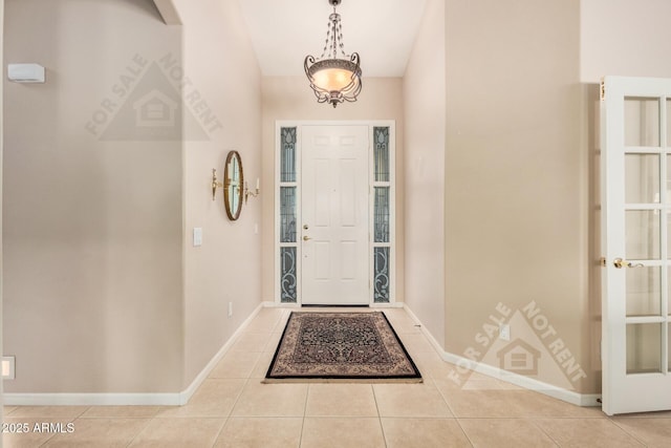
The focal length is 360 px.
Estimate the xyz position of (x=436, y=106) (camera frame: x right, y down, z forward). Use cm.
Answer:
(86, -100, 310)

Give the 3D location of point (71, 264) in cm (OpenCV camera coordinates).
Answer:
(-161, 25, 222)

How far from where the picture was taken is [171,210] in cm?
221

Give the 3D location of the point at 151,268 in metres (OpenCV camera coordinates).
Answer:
(-1.13, 0.27, 2.22)

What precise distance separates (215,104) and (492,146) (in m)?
2.09

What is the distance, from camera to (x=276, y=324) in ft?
12.7

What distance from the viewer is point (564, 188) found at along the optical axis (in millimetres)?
2314

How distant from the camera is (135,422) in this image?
2061 millimetres

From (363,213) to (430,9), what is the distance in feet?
7.61

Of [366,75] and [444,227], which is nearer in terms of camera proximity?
[444,227]

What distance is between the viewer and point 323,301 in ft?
15.3

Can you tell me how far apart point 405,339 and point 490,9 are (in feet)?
9.11

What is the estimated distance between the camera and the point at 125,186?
221 centimetres

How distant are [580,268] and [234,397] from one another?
92.0 inches

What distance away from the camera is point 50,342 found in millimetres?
2221

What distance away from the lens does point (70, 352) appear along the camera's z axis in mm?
2221

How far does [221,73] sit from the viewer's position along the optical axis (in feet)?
9.77

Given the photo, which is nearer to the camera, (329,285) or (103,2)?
(103,2)

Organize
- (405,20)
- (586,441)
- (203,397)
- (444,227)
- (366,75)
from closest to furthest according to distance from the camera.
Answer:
1. (586,441)
2. (203,397)
3. (444,227)
4. (405,20)
5. (366,75)

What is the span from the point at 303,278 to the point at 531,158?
303 cm

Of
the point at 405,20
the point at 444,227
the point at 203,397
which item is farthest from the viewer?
the point at 405,20

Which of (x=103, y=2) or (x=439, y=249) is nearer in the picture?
(x=103, y=2)

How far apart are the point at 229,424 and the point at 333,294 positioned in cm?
269
